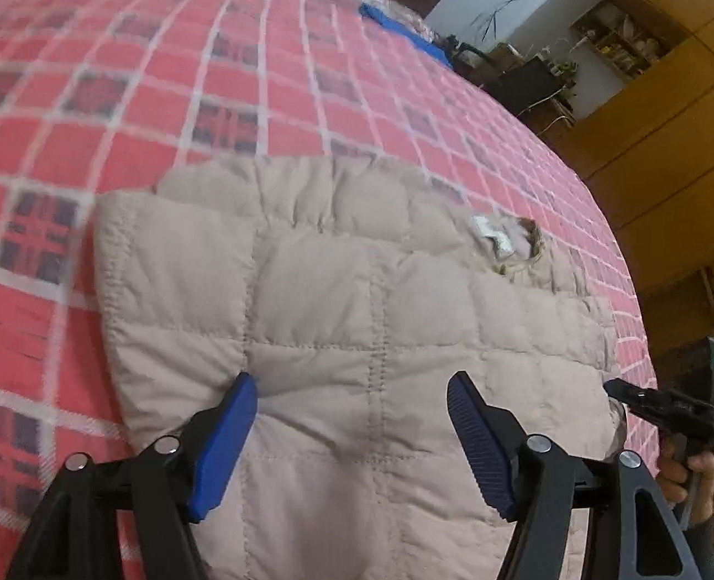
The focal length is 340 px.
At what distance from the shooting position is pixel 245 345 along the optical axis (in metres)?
0.12

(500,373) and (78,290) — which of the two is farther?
(500,373)

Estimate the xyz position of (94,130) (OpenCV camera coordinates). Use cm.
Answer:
(-14.8, -9.0, 13.3)

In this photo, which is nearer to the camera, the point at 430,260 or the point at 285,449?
the point at 285,449

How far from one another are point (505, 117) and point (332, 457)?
638mm

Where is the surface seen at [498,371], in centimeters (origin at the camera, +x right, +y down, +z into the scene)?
(8.3, 4.8, 18.3)

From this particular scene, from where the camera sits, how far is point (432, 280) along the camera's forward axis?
7.06 inches

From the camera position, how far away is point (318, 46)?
288 mm

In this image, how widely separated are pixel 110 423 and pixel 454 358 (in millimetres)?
161

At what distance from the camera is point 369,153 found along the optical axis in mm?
243

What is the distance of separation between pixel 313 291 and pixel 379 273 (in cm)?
3.7

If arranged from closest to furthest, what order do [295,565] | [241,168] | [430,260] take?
[295,565] → [241,168] → [430,260]

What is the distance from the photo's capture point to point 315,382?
5.13 inches

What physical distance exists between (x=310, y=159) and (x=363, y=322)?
0.11m

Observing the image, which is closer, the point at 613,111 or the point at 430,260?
the point at 430,260

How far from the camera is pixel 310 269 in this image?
14.3 cm

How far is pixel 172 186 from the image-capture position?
0.14 meters

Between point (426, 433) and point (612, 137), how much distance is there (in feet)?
6.85

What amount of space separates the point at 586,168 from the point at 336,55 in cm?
187.0

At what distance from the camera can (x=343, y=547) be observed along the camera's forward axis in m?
0.11

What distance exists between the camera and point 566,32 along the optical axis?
183.9 cm

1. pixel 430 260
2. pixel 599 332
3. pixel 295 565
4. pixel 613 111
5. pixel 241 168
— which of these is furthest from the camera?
pixel 613 111

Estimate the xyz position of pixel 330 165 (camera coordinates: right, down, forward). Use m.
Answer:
(-0.016, -0.075, 0.194)
